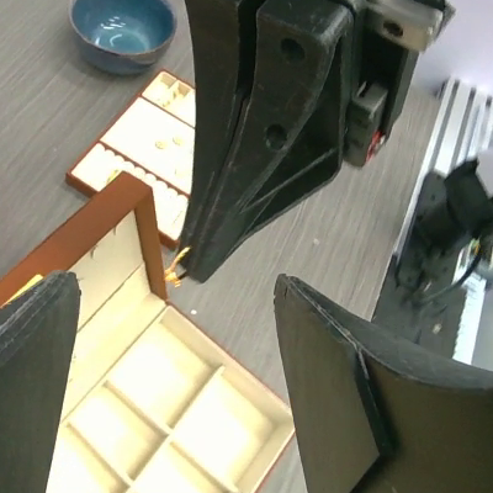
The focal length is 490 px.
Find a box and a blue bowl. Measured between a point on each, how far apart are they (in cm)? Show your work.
Box: pixel (173, 430), depth ≈ 46.3 cm
Blue bowl: pixel (123, 22), depth ≈ 68.2 cm
Difference across the image ≈ 48.9 cm
Depth difference = 68.2 − 46.3 = 21.9 cm
Total distance = √(difference across the image² + depth difference²) = √(48.9² + 21.9²) = 53.6 cm
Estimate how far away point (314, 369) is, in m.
0.106
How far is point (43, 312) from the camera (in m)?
0.111
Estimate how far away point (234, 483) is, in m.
0.460
